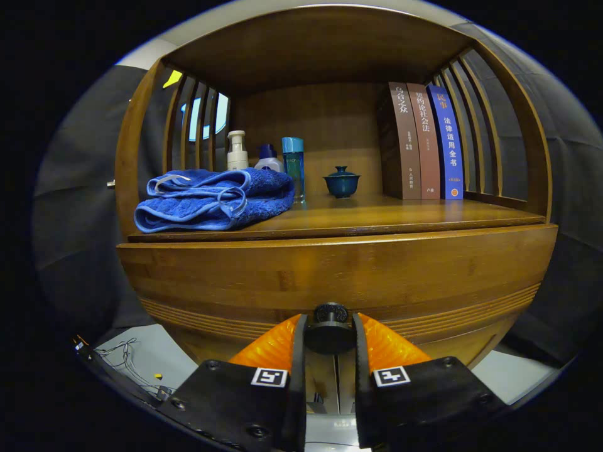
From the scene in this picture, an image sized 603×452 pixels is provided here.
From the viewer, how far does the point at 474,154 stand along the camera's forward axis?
0.240 m

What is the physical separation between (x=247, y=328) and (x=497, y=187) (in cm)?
38.7

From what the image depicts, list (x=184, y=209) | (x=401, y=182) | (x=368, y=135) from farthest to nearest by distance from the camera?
(x=368, y=135) > (x=401, y=182) > (x=184, y=209)

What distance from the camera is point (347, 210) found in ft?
0.773

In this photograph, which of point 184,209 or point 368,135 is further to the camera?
point 368,135

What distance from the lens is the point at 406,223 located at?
0.472 ft

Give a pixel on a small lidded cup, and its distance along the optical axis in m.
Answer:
(342,181), 0.371 m

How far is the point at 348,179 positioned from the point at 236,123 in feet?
1.208

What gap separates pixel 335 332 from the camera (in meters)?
0.112

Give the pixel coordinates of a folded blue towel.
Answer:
(214, 199)

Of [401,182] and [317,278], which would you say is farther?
[401,182]

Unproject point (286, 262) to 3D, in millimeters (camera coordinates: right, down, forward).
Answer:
(-11, 29, 144)

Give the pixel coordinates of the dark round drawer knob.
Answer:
[330, 326]

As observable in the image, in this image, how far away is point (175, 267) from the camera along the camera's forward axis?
0.535ft

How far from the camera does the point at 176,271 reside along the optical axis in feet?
0.537

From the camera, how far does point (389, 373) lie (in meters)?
0.056

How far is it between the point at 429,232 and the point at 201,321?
9.05 inches

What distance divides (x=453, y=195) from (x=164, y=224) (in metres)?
0.436

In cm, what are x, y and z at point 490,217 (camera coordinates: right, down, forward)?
(17.7, -1.2, 13.4)

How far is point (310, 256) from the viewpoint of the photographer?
141 millimetres
